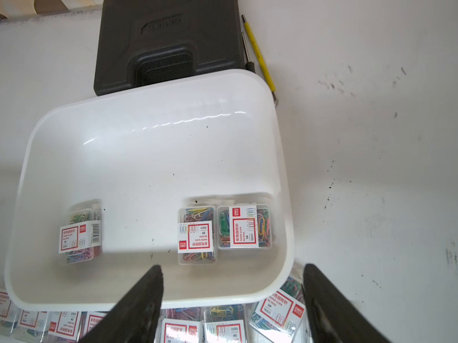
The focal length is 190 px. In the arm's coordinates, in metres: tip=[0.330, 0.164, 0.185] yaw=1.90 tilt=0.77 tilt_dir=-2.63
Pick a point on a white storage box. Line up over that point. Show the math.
White storage box: at (142, 97)
Spot straight below the gripper: (251, 250)
Gap right in the picture ≈ -0.147 m
Gap up in the picture ≈ 0.186 m
Picture right, in the arm's axes = (cos(yaw), sin(yaw)) = (cos(1.90), sin(1.90)) = (-0.323, 0.946)
Picture up, in the arm's axes = (-sin(yaw), cos(yaw)) = (-0.946, -0.323)
Move = gap right × picture right + gap up × picture up = -0.147 × (-0.323, 0.946) + 0.186 × (-0.946, -0.323) = (-0.128, -0.199) m
Goal = tip + move = (0.330, 0.164) + (-0.128, -0.199) = (0.202, -0.035) m
Distance to move = √((-0.128)² + (-0.199)²) = 0.237 m
Lined up before the move (within 0.02 m)? 0.237 ≥ 0.02, so no
